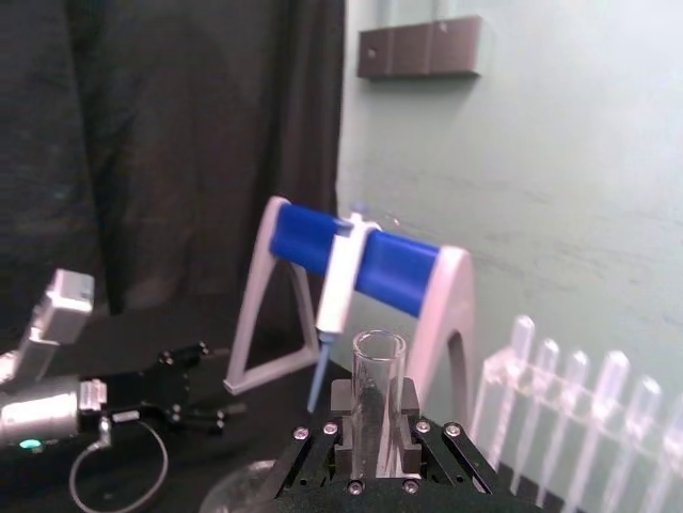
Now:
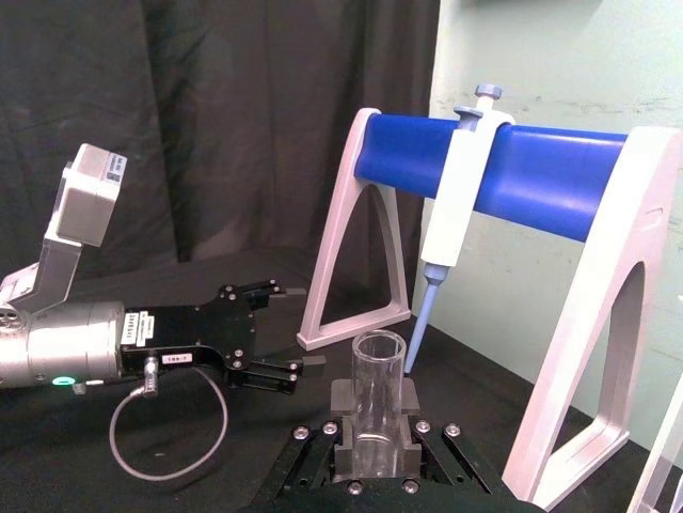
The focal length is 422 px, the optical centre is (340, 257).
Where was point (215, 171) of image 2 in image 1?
[146, 231]
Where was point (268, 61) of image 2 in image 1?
[194, 135]
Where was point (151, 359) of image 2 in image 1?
[104, 419]
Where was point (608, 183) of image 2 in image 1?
[427, 282]
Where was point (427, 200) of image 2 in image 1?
hidden
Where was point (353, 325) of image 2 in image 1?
[272, 369]
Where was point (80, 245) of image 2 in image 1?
[57, 343]
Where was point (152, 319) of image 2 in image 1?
[104, 386]
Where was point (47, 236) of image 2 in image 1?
[31, 337]
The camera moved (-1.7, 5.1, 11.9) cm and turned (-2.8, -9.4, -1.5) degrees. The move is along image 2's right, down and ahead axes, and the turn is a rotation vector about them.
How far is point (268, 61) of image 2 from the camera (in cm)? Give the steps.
In image 1: (194, 135)
Lens distortion: small
With the camera's turn undone = (194, 135) rotated by (2.8, 9.4, 1.5) degrees = (270, 115)
Disparity in y = 115 - 61 = 54 px
Pixels from centre = 115 - 257 = -142 px
Depth = (focal length * move down - pixels from centre * move ahead) / disparity = (422 * 5.1 - (-142) * 11.9) / 54 = (2152.2 - (-1689.8)) / 54 = 3842 / 54 = 71.1 cm
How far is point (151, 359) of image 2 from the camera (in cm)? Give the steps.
In image 1: (104, 419)
Lens distortion: small
With the camera's turn undone = (104, 419) rotated by (2.8, 9.4, 1.5) degrees = (187, 380)
Disparity in x = 187 - 151 = 36 px
Pixels from centre = 187 - 340 = -153 px
Depth = (focal length * move right - pixels from centre * move ahead) / disparity = (422 * (-1.7) - (-153) * 11.9) / 36 = (-717.4 - (-1820.7)) / 36 = 1103.3 / 36 = 30.6 cm
